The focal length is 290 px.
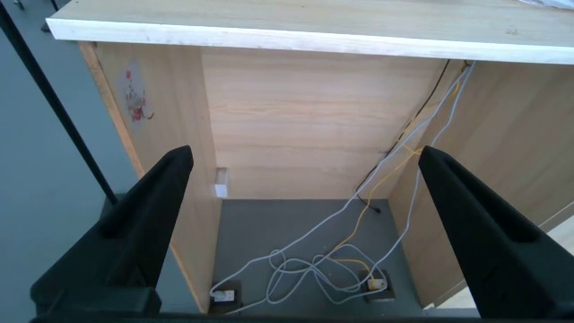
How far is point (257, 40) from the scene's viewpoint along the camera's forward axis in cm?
23.9

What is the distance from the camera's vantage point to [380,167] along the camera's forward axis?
4.042 ft

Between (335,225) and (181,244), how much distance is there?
77.4cm

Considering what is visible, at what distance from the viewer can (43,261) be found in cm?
109.7

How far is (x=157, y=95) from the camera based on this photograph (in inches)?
16.99

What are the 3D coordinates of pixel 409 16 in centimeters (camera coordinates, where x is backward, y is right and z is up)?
(-31.3, 12.6, 15.7)

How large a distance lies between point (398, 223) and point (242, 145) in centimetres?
74.3

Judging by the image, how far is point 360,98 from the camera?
97.8 centimetres

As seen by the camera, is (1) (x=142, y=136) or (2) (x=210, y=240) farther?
(2) (x=210, y=240)

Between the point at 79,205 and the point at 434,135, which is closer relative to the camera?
the point at 434,135

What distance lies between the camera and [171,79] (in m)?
0.511

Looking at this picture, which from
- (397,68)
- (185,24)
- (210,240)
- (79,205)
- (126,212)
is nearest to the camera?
(126,212)

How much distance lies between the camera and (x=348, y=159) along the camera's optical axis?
1.193 m

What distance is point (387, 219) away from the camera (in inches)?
52.65

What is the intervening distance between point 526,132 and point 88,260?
89.9 centimetres

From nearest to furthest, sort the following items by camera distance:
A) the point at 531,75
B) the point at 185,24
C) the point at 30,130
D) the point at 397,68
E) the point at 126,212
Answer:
the point at 126,212
the point at 185,24
the point at 531,75
the point at 397,68
the point at 30,130

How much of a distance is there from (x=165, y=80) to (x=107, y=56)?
203 millimetres

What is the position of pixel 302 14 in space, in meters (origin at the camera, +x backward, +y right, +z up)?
(-0.278, 0.014, 0.141)

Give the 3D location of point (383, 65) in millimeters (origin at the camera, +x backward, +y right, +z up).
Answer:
(-897, 285, 304)

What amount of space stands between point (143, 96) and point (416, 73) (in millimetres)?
816

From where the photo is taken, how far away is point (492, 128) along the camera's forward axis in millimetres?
814

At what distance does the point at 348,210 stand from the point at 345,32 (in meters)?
1.167

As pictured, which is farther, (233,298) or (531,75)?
(233,298)
